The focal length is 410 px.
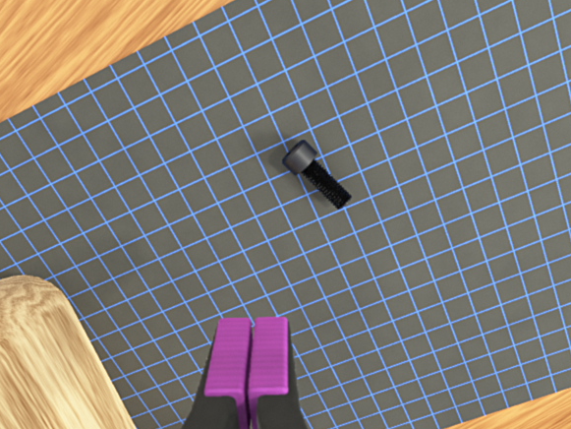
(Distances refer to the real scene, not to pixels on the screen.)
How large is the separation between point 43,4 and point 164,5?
5.4cm

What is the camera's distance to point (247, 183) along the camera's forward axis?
20.5 cm

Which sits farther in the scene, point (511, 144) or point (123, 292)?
point (123, 292)

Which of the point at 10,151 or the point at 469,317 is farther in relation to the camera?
the point at 469,317

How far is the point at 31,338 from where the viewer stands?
0.645 ft

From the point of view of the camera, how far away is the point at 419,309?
0.22 metres

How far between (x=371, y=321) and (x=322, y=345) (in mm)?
32

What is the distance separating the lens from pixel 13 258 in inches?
8.72

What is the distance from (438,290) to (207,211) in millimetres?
132

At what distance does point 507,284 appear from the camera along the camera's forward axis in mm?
218

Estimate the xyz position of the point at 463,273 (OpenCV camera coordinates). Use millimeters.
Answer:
(96, 32, 217)

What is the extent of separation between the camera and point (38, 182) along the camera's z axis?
8.19 inches

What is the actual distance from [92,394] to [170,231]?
0.10 m

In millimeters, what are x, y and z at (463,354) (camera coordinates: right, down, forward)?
(104, 82, 233)

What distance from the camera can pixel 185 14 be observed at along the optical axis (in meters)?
0.18

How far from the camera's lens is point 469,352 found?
232 millimetres
